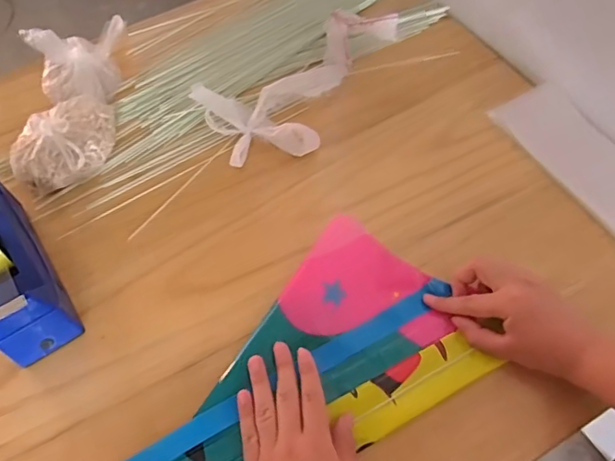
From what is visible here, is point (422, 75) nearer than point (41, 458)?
No

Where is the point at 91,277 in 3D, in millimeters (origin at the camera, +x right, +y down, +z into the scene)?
(-245, 53, 572)

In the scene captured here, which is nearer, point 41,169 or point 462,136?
point 41,169

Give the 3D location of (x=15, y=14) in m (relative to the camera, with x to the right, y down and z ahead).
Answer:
(-0.969, -0.718, 1.670)

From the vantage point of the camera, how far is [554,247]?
2.082ft

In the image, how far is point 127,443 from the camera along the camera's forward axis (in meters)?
0.485

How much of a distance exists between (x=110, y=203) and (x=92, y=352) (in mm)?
187

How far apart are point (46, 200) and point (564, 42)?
2.274ft

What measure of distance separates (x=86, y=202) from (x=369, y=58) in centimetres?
43.0

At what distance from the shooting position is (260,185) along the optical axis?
0.647 metres

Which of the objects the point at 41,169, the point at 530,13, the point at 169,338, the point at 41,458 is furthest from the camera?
the point at 530,13

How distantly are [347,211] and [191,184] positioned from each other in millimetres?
199

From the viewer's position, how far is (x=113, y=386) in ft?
1.688

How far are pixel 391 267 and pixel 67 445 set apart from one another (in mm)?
376

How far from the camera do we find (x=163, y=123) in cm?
68.9

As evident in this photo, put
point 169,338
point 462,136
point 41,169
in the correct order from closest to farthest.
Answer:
point 169,338, point 41,169, point 462,136

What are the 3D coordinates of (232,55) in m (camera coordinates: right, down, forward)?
(-0.113, -0.260, 0.767)

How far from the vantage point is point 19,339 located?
484 mm

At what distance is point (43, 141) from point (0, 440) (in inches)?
13.38

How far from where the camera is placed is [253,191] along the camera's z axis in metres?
0.643

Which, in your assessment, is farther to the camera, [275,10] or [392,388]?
[275,10]

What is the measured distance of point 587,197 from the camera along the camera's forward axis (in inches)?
28.76

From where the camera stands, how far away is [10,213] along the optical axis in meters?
0.535
